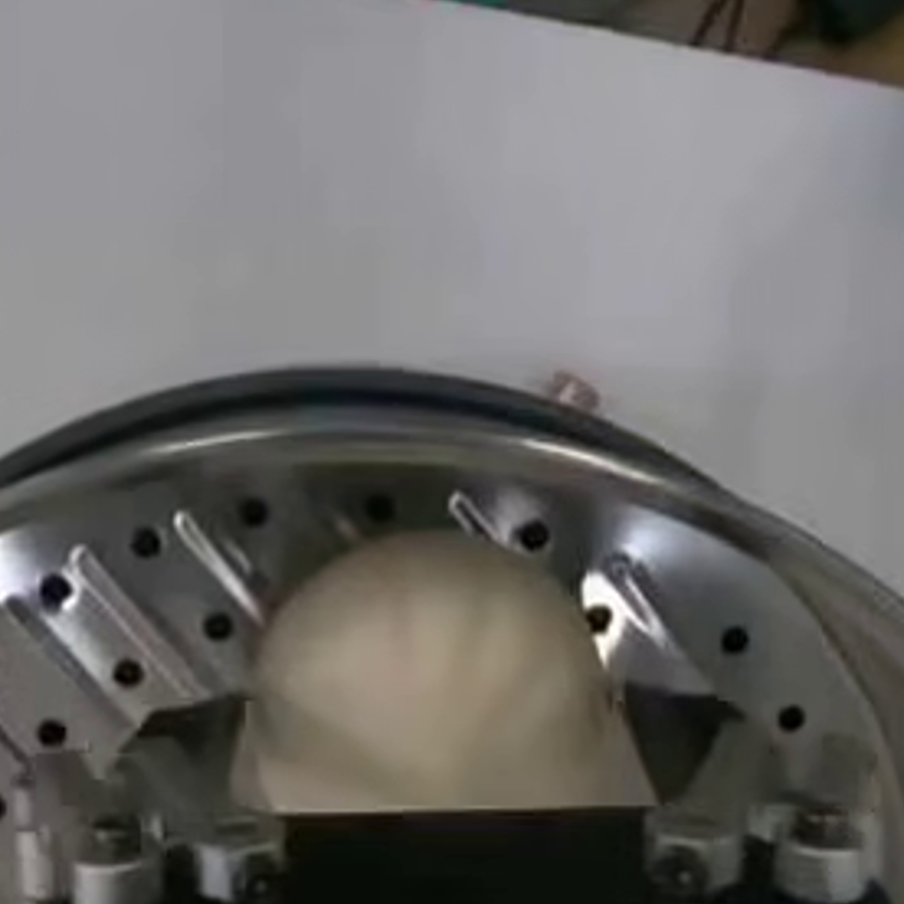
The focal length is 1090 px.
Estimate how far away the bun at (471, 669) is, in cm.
24.3
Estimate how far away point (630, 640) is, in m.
0.270
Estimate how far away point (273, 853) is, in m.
0.149
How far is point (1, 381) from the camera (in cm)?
37.5
